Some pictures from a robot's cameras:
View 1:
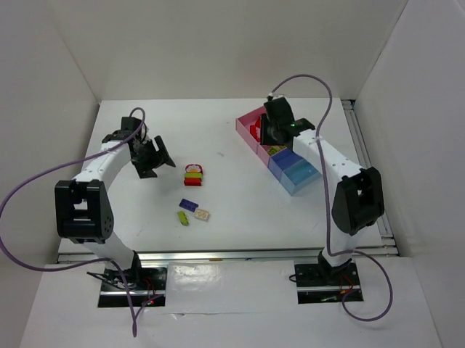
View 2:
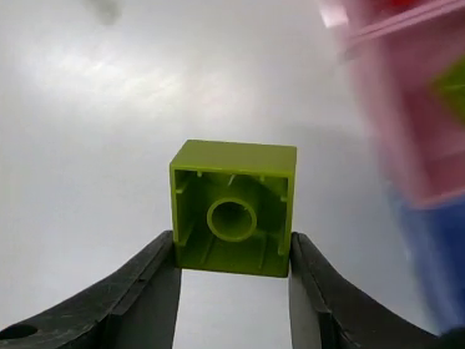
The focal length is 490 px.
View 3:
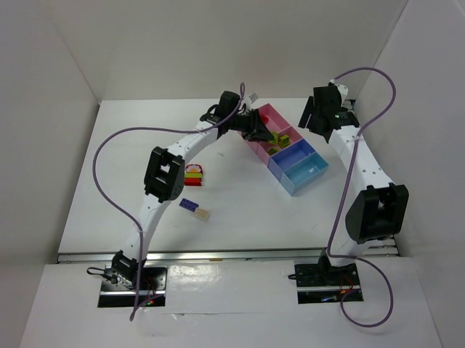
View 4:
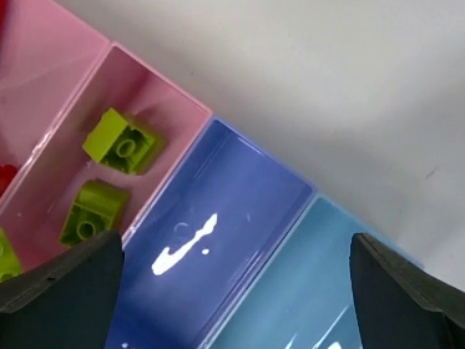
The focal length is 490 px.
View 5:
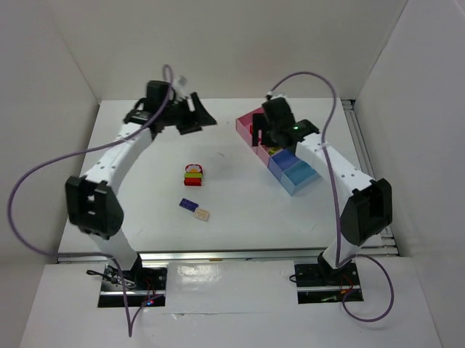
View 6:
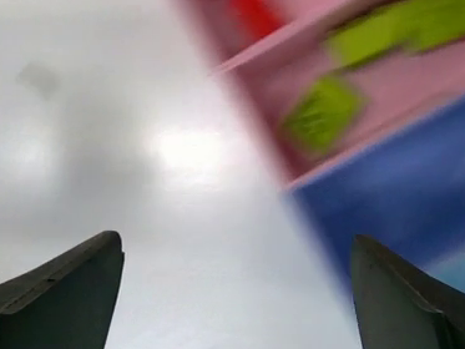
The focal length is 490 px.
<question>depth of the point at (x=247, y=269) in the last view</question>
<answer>Roughly 34.1cm.</answer>
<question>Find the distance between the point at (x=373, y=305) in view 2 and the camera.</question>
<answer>I'd estimate 9.0cm.</answer>
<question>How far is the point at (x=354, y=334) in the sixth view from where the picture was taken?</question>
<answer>Roughly 33.3cm from the viewpoint.</answer>
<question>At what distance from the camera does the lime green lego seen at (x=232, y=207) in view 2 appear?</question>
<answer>14.1cm or so.</answer>
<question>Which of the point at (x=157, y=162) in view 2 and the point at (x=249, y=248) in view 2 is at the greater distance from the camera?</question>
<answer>It would be the point at (x=157, y=162) in view 2.</answer>
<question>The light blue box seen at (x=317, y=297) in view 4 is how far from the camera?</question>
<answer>The light blue box seen at (x=317, y=297) in view 4 sits about 34.5cm away.</answer>
